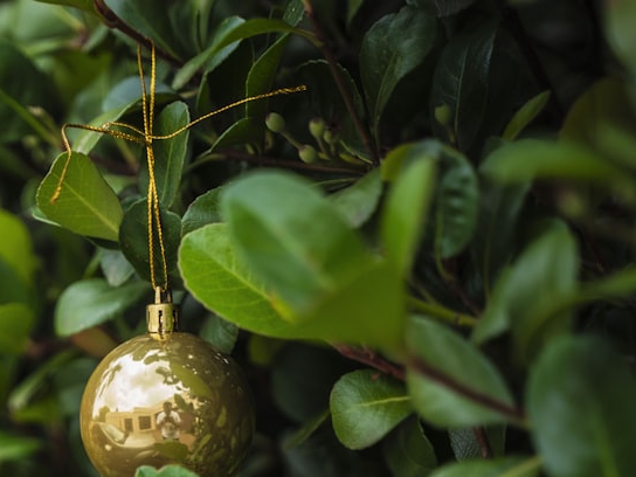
The gold string at (x=151, y=154) lies at a distance from the gold ornament at (x=166, y=407) of about 6.1 cm.
A gripper closing on the gold ornament needs an opening of about 4.0 cm.
Judging by eye, the gold string is 32.1 cm from the camera.
